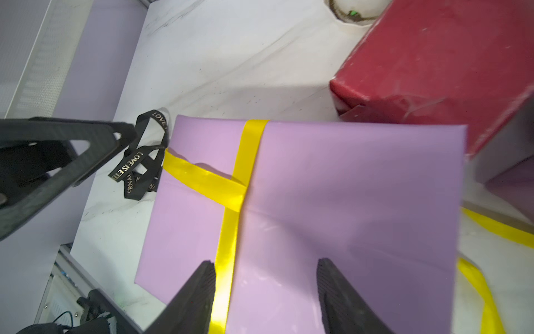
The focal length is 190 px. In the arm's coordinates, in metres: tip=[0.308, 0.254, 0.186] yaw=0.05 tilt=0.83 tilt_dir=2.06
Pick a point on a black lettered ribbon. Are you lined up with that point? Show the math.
Black lettered ribbon: pixel (136, 161)
Where the gripper would land if it went straight down: (287, 257)
Error right in the picture ~ -0.392 m
Error up in the picture ~ 0.138 m
Picture right, in the arm's axes = (cos(yaw), sin(yaw)) = (cos(0.05), sin(0.05)) = (0.999, 0.050)
Picture up, in the arm's axes = (-sin(yaw), cos(yaw)) = (-0.050, 0.999)
Move = error right * picture right + error up * picture up = -0.392 * (0.999, 0.050) + 0.138 * (-0.050, 0.999) = (-0.399, 0.118) m
New position = tip + move = (0.308, 0.254) + (-0.399, 0.118) = (-0.091, 0.372) m
Distance to move = sqrt((-0.399)**2 + 0.118**2) = 0.416 m
Lined up (within 0.02 m)? 0.416 >= 0.02, so no
